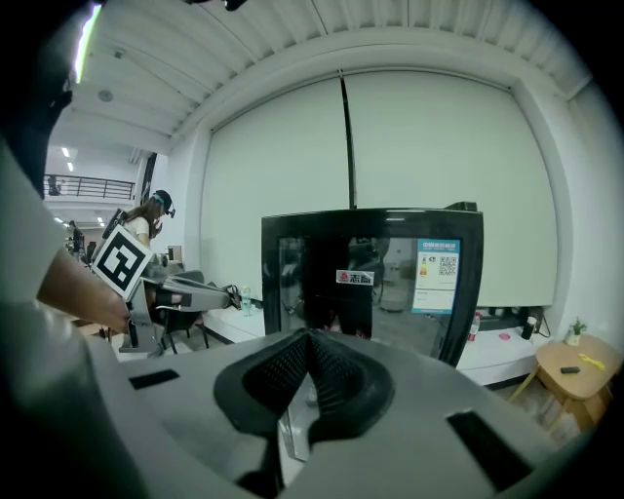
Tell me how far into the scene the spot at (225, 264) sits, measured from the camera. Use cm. Approximately 144 cm.
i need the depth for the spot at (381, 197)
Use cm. I'd say 84 cm.
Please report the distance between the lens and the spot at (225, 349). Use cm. I'd estimate 7 cm.
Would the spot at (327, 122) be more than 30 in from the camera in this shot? yes
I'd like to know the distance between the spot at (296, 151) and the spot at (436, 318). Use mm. I'd say 1270 mm.
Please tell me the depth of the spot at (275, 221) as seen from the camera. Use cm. Around 26 cm.
